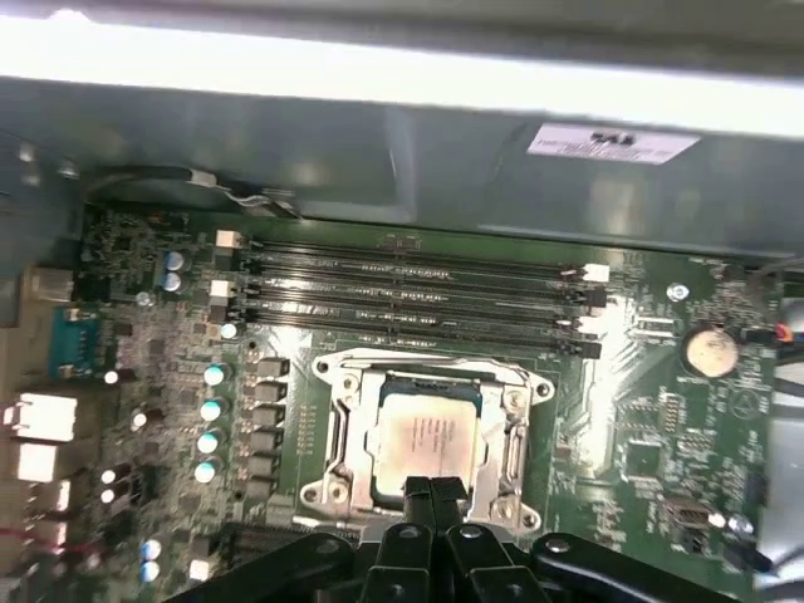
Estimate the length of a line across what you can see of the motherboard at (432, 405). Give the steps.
Actual size ≈ 28.7 cm
Edge pixels: (103, 405), (769, 405)
Size in pixels = 769 − 103 = 666 px
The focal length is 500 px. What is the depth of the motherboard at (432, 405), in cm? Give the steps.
Distance from the camera = focal length × actual size ÷ size in pixels = 500 × 28.7 ÷ 666 = 21.5 cm
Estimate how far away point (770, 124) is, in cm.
6.4
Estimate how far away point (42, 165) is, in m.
0.158
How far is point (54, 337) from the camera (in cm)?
21.1
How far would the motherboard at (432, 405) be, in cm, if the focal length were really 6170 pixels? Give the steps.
Distance from the camera = focal length × actual size ÷ size in pixels = 6170 × 28.7 ÷ 666 = 265.9 cm
